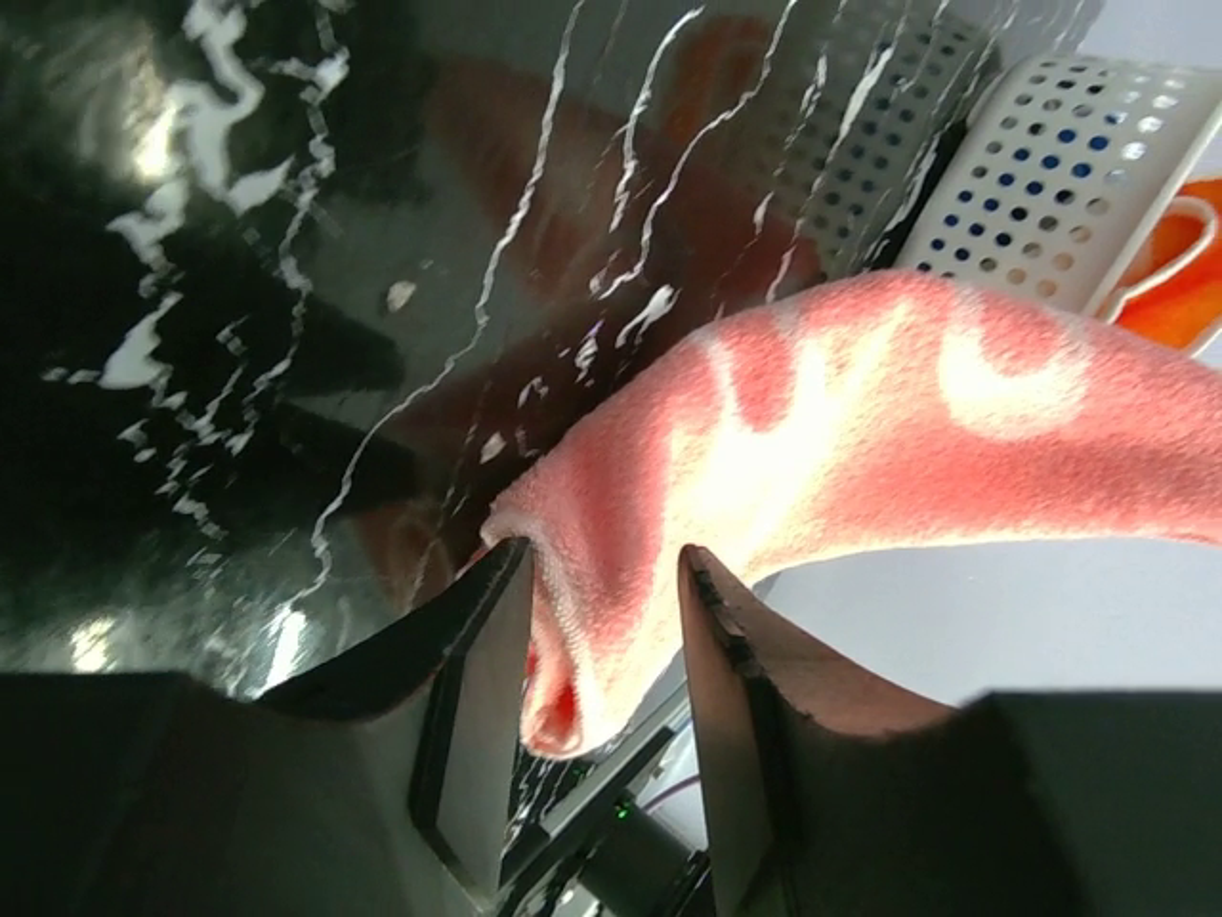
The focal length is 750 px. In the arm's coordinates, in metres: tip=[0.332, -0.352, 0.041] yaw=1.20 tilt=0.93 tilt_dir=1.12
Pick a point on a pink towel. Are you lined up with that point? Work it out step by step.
Pink towel: pixel (875, 411)
Going straight down, the gripper lands at: (583, 547)
Gap right in the image: about 0.087 m
Gap up in the image: about -0.018 m, ignoring height (the point only appears above the landing spot because of the viewpoint)
Image right, in the arm's axes = (cos(yaw), sin(yaw)) = (cos(1.20), sin(1.20)) = (0.362, 0.932)
Image up, in the arm's axes = (-sin(yaw), cos(yaw)) = (-0.932, 0.362)
Move = gap right * image right + gap up * image up = 0.087 * (0.362, 0.932) + (-0.018) * (-0.932, 0.362) = (0.048, 0.075) m
Goal = tip + move = (0.332, -0.352) + (0.048, 0.075) = (0.380, -0.277) m
Length of the move = sqrt(0.048^2 + 0.075^2) = 0.089 m
Lined up (within 0.02 m)? 0.089 >= 0.02, so no
